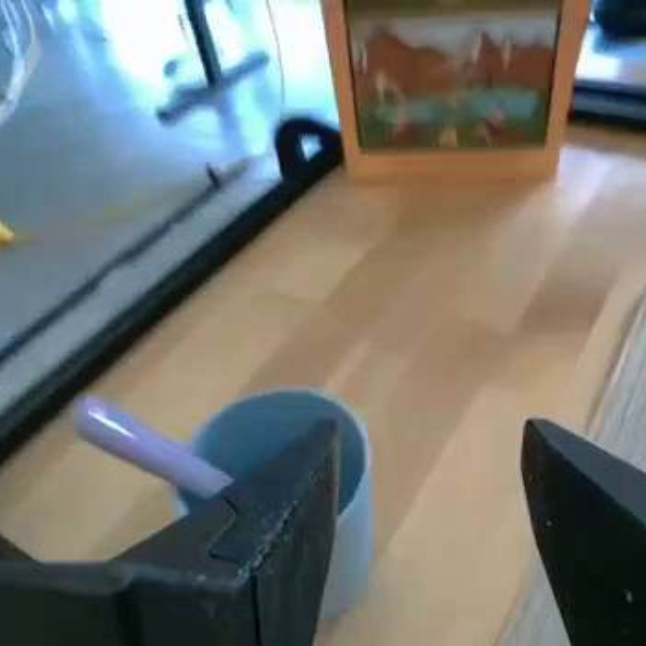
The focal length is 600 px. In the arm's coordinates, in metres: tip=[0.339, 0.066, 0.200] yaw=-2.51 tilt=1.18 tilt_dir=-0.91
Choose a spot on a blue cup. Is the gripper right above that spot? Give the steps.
Blue cup: pixel (350, 536)
Where the gripper would land: below the image
Offset right in the image ≈ -0.029 m
Offset up in the image ≈ 0.052 m
Image right, in the arm's axes = (cos(yaw), sin(yaw)) = (cos(-2.51), sin(-2.51)) = (-0.807, -0.590)
Image up, in the arm's axes = (-sin(yaw), cos(yaw)) = (0.590, -0.807)
Move = offset right * image right + offset up * image up = -0.029 * (-0.807, -0.590) + 0.052 * (0.590, -0.807) = (0.054, -0.025) m
Goal = tip + move = (0.339, 0.066) + (0.054, -0.025) = (0.393, 0.041) m
Distance to move = sqrt(0.054^2 + (-0.025)^2) = 0.060 m
Lined up (within 0.02 m)? 0.060 >= 0.02, so no
